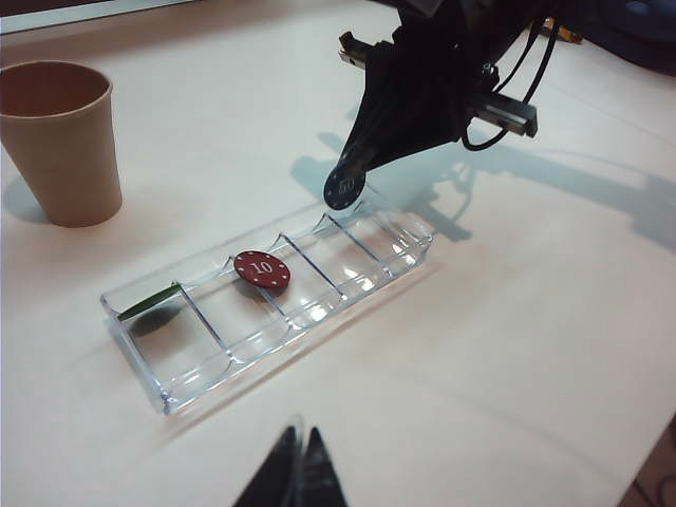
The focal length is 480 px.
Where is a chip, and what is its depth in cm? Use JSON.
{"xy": [344, 188], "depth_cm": 34.9}
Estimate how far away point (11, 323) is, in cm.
28.5
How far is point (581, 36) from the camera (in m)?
0.72
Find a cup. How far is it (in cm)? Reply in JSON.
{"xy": [57, 137], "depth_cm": 28.5}
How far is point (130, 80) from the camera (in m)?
0.49
